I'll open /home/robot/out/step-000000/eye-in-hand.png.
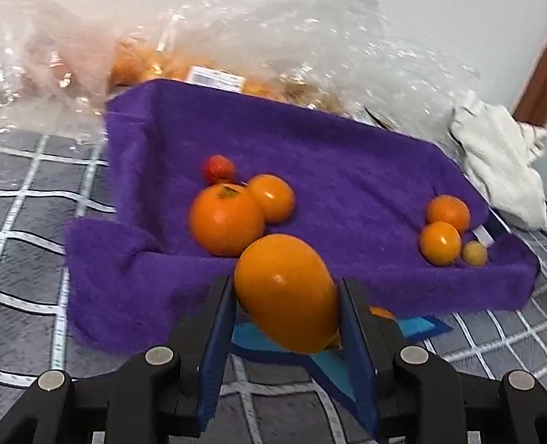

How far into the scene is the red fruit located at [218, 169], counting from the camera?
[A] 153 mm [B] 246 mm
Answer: [B]
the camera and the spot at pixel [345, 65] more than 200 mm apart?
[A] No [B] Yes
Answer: [B]
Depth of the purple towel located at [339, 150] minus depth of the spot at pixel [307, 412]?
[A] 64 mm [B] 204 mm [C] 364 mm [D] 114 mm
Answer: [B]
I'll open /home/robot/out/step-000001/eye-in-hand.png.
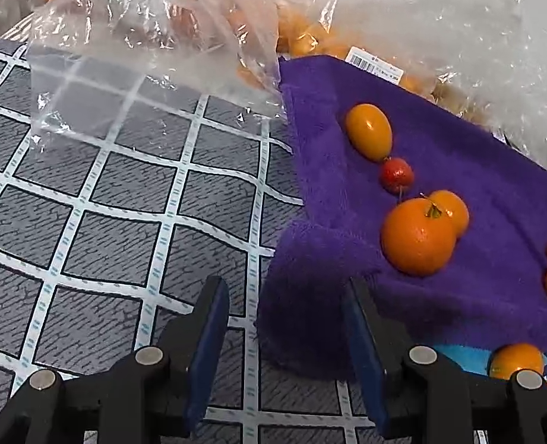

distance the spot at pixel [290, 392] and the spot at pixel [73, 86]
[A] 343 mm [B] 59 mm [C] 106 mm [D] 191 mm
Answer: [D]
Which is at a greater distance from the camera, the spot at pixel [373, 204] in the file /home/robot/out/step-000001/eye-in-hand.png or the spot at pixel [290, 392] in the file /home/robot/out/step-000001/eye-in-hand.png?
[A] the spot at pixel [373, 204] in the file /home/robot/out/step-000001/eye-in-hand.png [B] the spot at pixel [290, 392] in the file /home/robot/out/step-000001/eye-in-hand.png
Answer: [A]
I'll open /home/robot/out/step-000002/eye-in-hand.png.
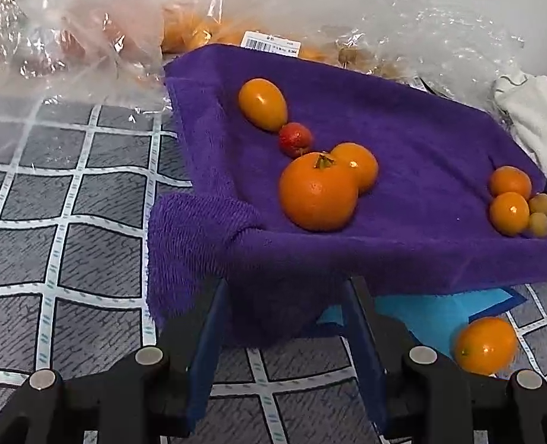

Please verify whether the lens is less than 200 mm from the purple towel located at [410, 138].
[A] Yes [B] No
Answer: [B]
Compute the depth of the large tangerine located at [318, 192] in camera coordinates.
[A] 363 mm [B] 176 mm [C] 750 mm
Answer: [B]
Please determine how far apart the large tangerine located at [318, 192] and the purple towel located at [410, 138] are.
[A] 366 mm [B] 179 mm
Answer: [B]
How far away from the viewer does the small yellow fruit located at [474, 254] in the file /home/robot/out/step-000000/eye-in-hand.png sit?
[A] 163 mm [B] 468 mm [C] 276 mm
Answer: [C]
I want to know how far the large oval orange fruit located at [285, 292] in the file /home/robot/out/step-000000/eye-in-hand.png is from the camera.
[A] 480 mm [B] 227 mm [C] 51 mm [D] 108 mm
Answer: [D]
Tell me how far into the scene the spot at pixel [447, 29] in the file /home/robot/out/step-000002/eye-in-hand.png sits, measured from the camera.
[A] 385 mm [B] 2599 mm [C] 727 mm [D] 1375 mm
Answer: [A]
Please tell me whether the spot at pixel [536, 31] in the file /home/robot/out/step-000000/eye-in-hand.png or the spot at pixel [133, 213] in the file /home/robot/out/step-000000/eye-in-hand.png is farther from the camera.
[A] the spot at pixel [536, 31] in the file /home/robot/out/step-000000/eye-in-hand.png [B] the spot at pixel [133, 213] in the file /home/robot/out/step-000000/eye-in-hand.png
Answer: [A]
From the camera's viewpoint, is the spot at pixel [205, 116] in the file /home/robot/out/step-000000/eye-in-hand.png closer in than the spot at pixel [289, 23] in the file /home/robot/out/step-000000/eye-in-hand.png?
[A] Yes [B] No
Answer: [A]
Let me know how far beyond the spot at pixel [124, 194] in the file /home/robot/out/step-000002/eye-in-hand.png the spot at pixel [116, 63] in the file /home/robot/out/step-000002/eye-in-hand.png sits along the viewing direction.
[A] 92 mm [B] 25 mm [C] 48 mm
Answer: [C]
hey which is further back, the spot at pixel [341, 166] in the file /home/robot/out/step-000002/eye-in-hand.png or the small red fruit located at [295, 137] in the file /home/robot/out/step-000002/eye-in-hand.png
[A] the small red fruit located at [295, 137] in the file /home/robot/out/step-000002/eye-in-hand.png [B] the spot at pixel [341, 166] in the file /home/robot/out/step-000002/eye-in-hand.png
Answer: [A]
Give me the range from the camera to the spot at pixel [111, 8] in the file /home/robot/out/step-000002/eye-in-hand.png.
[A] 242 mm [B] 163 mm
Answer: [A]
